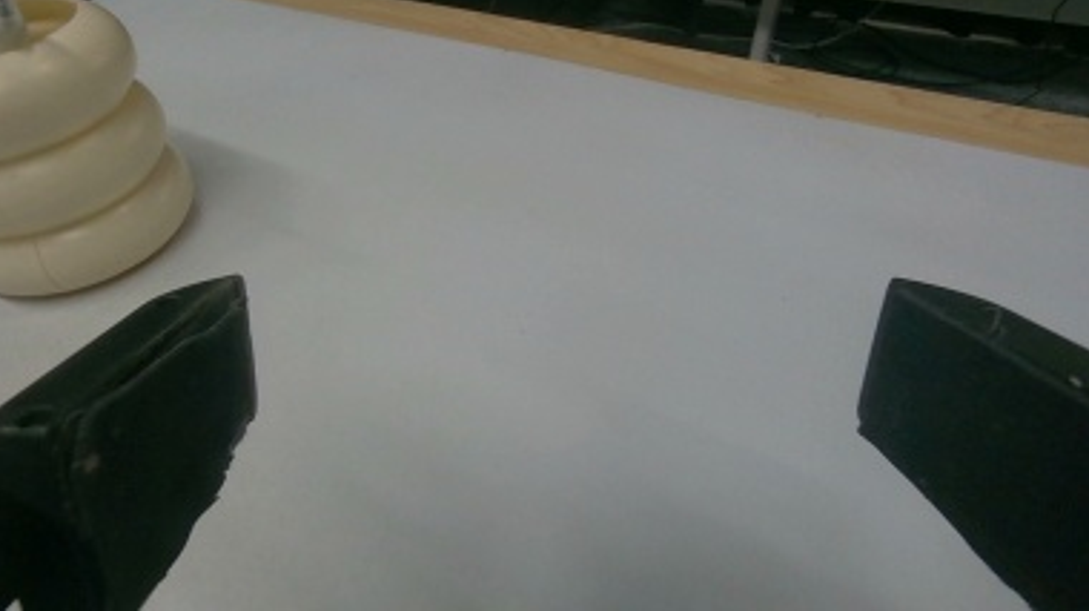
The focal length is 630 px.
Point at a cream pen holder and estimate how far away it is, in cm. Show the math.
Pixel: (35, 167)
Endpoints: (17, 51), (56, 291)
Apparent size = √((56 − 17)² + (291 − 51)²) = 243 px
Actual size ≈ 9.5 cm
Distance = focal length × actual size / apparent size = 630 × 9.5 / 243 = 24.6 cm
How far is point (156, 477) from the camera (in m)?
0.07
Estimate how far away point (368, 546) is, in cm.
18.1
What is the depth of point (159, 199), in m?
0.27
